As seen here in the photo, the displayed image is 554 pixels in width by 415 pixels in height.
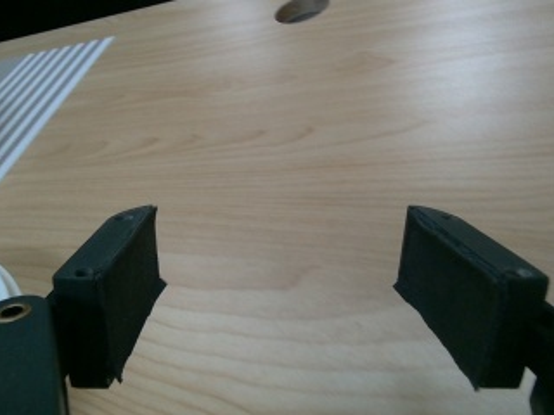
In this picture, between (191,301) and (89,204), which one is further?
(89,204)

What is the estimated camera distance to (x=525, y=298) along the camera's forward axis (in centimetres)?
6.9

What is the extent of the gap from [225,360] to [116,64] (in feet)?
1.102

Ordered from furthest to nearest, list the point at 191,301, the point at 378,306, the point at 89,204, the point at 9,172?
1. the point at 9,172
2. the point at 89,204
3. the point at 191,301
4. the point at 378,306

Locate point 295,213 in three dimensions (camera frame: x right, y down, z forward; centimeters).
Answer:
(0.9, 0.3, 20.1)

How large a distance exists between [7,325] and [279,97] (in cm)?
23.4

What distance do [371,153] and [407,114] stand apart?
0.113 feet

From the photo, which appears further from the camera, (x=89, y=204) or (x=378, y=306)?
(x=89, y=204)

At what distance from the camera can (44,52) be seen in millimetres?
464

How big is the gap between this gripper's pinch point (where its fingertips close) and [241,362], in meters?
0.078

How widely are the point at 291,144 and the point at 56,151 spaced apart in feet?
0.687

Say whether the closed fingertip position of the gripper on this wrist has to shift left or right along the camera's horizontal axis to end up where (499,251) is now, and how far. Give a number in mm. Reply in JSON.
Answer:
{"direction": "right", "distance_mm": 43}

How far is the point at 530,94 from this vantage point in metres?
0.208

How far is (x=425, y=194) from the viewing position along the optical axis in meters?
0.188

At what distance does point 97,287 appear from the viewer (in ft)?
0.212

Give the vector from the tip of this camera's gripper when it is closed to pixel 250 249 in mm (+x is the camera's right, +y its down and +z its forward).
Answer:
(-14, 15, 82)

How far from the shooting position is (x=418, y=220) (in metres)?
0.094

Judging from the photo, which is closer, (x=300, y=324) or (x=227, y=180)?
(x=300, y=324)

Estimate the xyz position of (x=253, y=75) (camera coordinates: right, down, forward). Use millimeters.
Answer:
(-19, -104, 293)

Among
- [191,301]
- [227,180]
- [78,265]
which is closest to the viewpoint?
[78,265]

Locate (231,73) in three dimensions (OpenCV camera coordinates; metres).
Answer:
(-0.038, -0.109, 0.304)

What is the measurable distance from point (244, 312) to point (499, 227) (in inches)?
4.63

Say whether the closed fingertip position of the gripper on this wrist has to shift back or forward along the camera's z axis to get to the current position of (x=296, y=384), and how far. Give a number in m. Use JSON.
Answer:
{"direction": "forward", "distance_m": 0.038}

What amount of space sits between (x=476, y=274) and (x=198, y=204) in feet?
0.566

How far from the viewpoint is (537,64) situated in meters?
0.220

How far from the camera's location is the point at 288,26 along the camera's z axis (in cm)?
32.4

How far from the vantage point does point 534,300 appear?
69 mm
